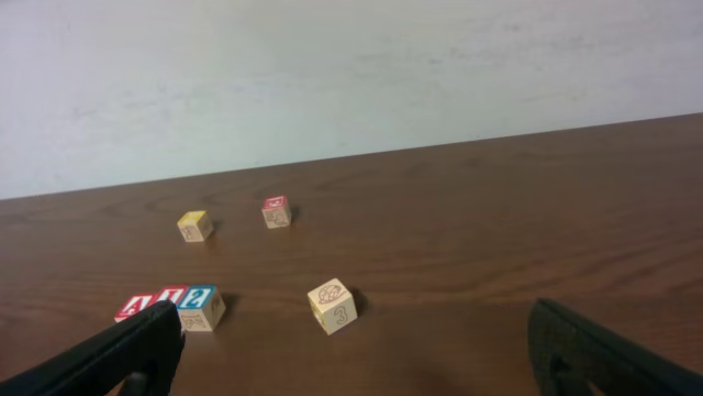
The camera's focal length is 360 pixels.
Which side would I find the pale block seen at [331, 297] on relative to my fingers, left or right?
left
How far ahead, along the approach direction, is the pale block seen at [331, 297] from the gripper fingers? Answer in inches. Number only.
6.6
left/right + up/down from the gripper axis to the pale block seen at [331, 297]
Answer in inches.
left by 0.6 and down by 5.2
